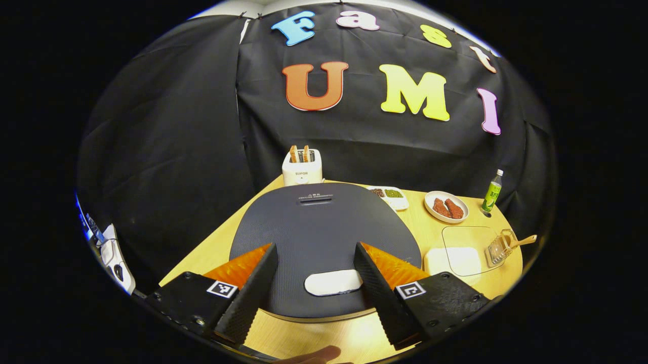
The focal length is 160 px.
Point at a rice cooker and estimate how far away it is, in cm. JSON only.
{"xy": [324, 237], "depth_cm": 16.4}
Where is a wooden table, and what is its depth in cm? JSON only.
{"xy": [445, 237], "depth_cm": 35.2}
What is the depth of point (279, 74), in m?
0.577
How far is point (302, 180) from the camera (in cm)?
47.4
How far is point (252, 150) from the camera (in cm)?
79.9
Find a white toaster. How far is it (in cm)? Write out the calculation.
Pixel: (302, 169)
Opposite edges: (282, 168), (321, 165)
Apparent size = sqrt((321 - 282)^2 + (168 - 165)^2) = 39 px
Real size ≈ 11.9 cm
Distance from the camera = focal length * real size / apparent size = 160 * 11.9 / 39 = 48.8 cm
